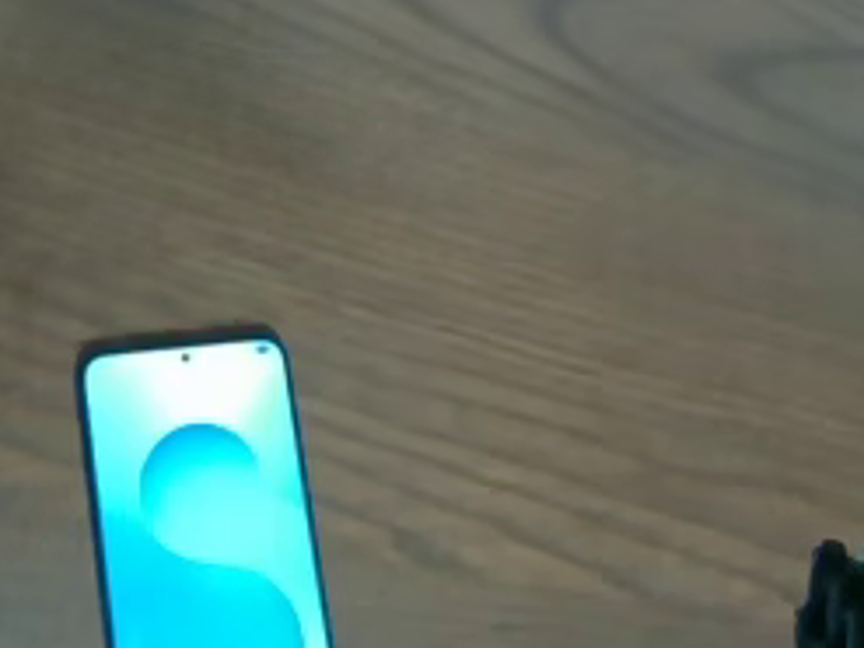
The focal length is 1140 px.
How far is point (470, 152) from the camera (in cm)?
47.1
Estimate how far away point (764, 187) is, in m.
0.528
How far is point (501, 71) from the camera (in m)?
0.489
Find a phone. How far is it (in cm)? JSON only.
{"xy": [208, 548], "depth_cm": 37.7}
